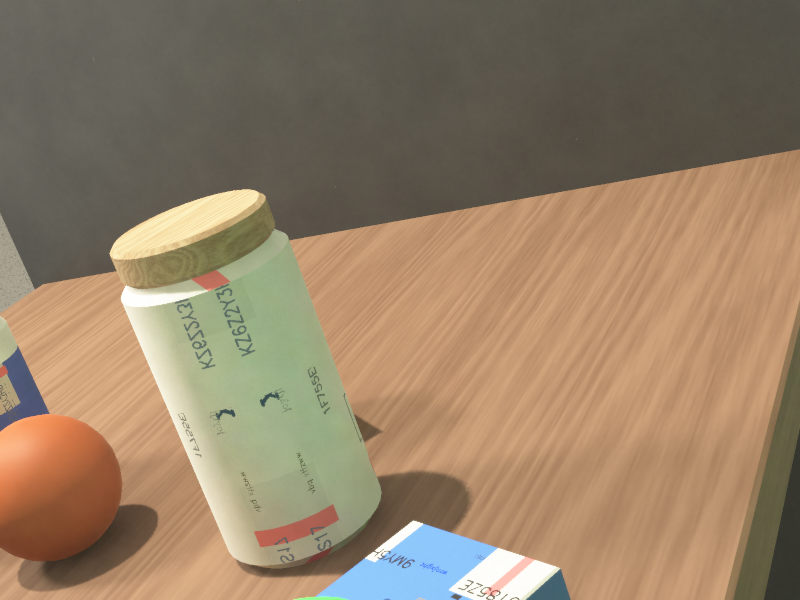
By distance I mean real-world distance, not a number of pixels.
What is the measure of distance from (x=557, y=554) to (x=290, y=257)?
0.489 ft

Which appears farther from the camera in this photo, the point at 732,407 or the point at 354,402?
the point at 354,402

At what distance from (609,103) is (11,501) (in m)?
0.464

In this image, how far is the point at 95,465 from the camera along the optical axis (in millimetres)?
530

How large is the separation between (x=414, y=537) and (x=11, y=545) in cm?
20.9

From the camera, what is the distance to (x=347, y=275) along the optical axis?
808 millimetres

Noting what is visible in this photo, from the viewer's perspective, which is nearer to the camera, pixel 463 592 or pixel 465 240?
pixel 463 592

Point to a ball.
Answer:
[55, 487]

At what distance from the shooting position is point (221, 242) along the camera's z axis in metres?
0.433

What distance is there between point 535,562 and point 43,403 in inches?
12.75

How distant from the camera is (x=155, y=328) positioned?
1.451 ft

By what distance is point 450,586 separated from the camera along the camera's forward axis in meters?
0.379

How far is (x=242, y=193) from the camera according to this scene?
469 mm

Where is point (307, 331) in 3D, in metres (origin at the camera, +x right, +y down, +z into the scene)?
(-0.036, 0.012, 0.460)

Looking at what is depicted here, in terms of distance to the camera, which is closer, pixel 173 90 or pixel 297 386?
pixel 297 386

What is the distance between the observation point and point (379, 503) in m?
0.504

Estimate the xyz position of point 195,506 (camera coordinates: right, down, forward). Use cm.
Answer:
(-9.6, 9.6, 55.7)

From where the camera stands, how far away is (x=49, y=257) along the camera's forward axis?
3.431 feet
